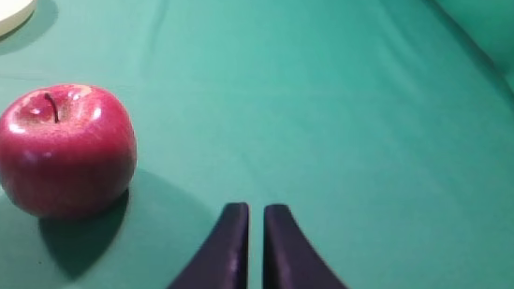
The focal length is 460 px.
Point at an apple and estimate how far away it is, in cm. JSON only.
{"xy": [65, 149], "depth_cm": 24.1}
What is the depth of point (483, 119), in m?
0.38
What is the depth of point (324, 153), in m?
0.34
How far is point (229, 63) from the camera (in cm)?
42.8
